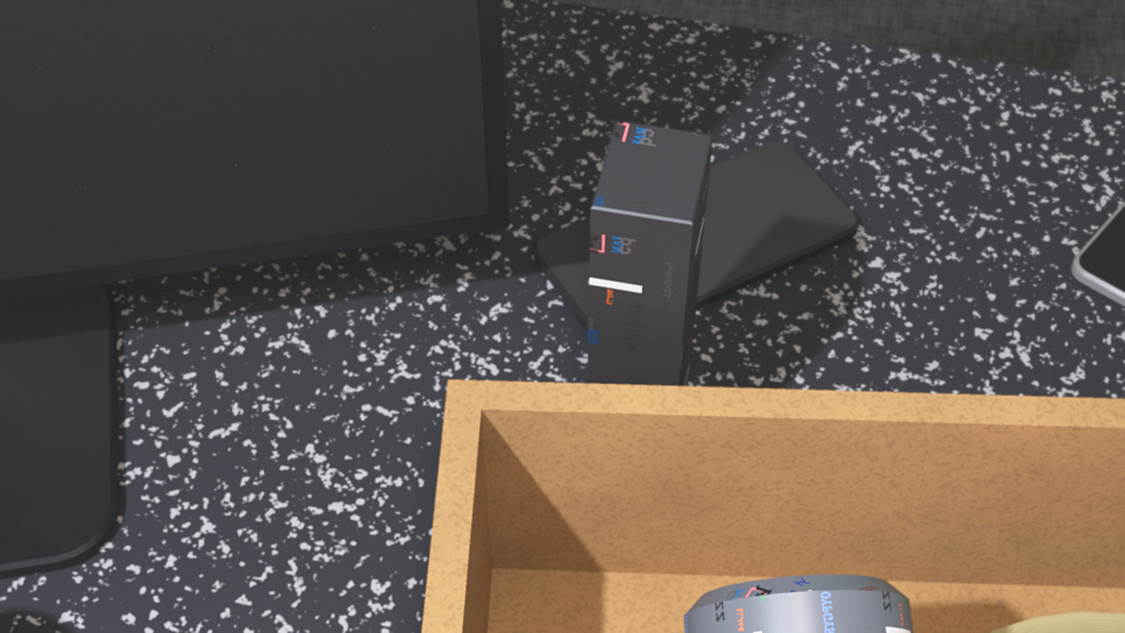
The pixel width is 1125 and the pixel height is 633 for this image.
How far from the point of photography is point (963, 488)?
24.49 inches

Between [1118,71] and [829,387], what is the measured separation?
122.0cm

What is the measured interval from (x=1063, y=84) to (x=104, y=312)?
538 millimetres

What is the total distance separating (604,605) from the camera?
2.203 feet

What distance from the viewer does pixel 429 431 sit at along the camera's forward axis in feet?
2.407

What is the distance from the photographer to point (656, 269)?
58.1cm

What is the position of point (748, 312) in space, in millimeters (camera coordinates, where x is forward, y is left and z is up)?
(780, -93, 2)

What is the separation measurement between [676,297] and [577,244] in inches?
8.35

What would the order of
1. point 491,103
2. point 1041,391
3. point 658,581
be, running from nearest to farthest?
1. point 491,103
2. point 658,581
3. point 1041,391

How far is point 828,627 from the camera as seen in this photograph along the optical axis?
0.479 meters

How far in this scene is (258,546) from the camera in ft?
2.276

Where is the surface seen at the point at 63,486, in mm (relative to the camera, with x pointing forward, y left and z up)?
(702, 224, -76)

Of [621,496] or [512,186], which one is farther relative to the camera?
[512,186]

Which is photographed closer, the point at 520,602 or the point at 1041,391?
the point at 520,602

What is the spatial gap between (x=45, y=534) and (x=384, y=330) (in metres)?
0.186

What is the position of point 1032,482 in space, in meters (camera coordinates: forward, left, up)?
(0.617, -0.185, -0.065)

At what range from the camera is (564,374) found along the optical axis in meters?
0.755

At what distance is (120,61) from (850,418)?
30.3cm

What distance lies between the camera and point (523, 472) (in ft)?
2.049

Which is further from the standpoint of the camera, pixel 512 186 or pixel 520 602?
pixel 512 186

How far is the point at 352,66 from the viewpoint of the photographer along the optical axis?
604mm

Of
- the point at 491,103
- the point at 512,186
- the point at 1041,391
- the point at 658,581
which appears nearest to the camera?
the point at 491,103

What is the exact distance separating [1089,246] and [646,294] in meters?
0.313
